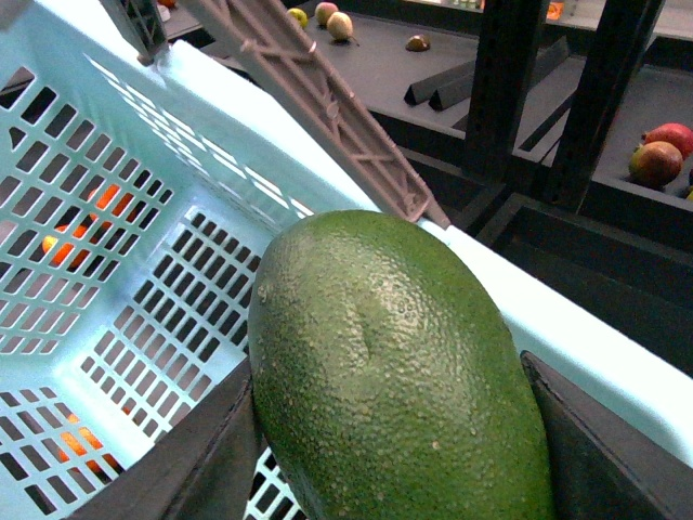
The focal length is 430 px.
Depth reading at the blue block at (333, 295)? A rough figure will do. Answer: I can't spot any blue block.
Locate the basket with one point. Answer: (563, 347)
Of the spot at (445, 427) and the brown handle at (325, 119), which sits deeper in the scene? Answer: the brown handle at (325, 119)
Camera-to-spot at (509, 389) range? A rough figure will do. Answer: 7 cm
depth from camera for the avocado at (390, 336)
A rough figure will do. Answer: 7 cm
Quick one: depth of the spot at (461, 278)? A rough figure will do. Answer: 8 cm
